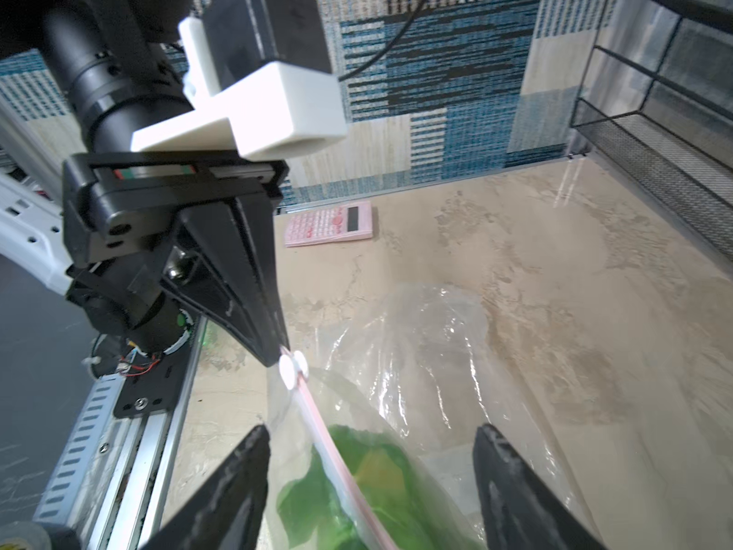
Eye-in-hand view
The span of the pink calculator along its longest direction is 15.7 cm.
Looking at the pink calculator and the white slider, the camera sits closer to the white slider.
